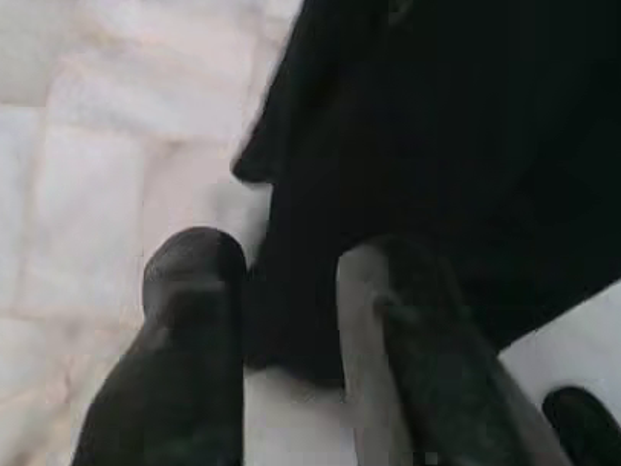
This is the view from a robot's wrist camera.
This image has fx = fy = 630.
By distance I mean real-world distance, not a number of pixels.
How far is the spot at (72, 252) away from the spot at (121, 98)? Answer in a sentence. The distance from the spot at (72, 252) to the spot at (121, 98) is 0.22 m.
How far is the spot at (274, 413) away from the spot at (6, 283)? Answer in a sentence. The distance from the spot at (274, 413) to the spot at (6, 283) is 0.35 m.
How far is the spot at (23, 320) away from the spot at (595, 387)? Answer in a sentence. The distance from the spot at (23, 320) to the spot at (595, 387) is 0.64 m.
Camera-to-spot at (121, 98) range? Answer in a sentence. Along the camera's viewing axis, the spot at (121, 98) is 0.82 m out.
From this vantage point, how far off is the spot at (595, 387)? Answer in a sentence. The distance from the camera to the spot at (595, 387) is 0.70 m.
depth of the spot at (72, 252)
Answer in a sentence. Measured from the camera, the spot at (72, 252) is 0.73 m away.
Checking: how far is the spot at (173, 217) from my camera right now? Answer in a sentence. The range from the camera to the spot at (173, 217) is 0.76 m.
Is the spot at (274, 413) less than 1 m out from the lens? yes
